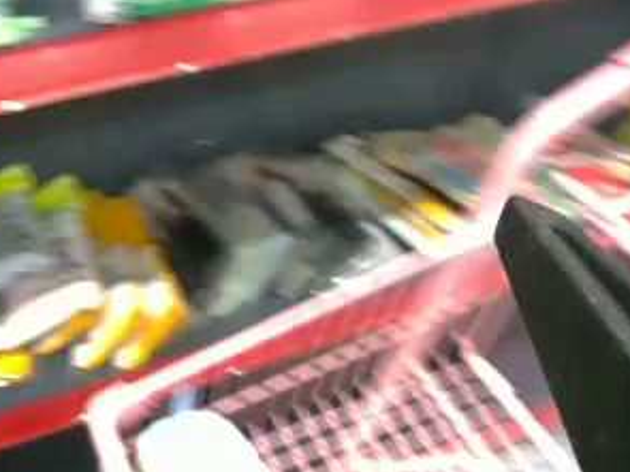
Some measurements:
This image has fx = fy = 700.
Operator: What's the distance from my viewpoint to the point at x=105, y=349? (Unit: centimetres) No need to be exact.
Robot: 76 cm.
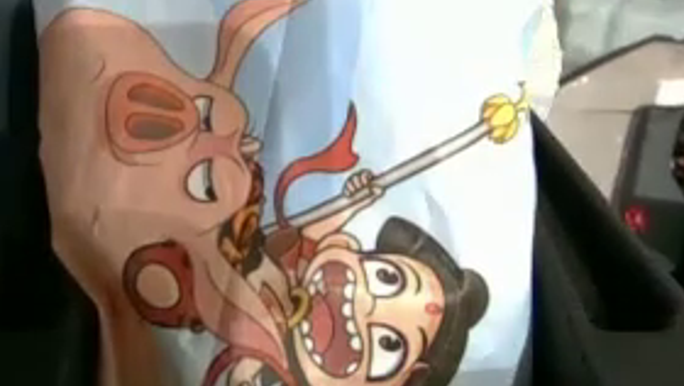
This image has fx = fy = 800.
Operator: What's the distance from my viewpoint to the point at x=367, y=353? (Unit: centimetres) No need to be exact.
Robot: 8 cm.
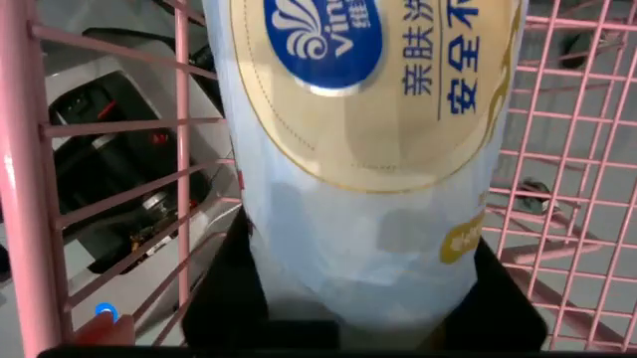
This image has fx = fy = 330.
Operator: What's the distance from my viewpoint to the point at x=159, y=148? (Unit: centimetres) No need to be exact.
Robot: 63 cm.
